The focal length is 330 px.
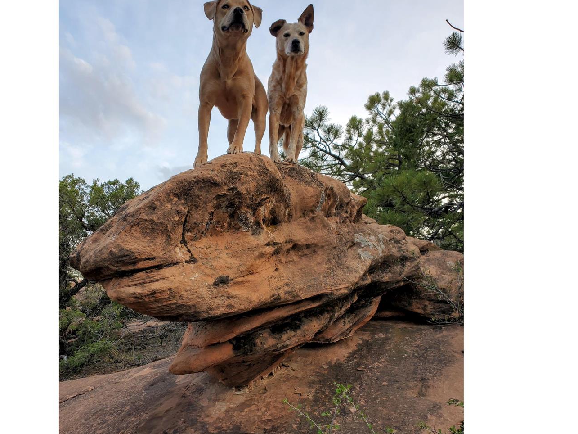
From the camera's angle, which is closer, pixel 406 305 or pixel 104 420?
pixel 104 420

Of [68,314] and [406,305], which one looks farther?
[68,314]

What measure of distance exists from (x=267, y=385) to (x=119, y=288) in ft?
9.20

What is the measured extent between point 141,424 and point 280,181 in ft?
11.8

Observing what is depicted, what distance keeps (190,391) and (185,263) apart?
2.86m

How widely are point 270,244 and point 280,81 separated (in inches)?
92.4

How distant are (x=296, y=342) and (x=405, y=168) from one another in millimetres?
5043

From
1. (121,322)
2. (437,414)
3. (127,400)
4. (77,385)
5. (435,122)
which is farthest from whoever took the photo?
(121,322)

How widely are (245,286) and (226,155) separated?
124 cm

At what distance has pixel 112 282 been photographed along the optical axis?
2.38 meters

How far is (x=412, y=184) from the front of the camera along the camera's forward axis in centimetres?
561

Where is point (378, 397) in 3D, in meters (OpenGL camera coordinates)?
(1.09, -2.22, -3.97)

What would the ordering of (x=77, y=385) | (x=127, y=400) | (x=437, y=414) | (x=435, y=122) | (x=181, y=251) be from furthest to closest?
(x=435, y=122) → (x=77, y=385) → (x=127, y=400) → (x=437, y=414) → (x=181, y=251)

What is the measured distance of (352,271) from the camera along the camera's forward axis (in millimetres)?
3806

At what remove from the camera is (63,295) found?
8267mm

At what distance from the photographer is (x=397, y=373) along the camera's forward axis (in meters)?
4.39

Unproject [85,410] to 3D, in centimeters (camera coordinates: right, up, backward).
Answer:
(-305, -289, -446)

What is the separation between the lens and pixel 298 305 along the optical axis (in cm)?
347

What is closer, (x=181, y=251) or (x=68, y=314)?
(x=181, y=251)

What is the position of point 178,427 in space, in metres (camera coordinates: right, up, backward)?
(-1.35, -2.57, -3.72)

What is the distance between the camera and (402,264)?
508 cm

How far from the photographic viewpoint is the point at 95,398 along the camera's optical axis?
4.84 meters

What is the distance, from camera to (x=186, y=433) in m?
3.62
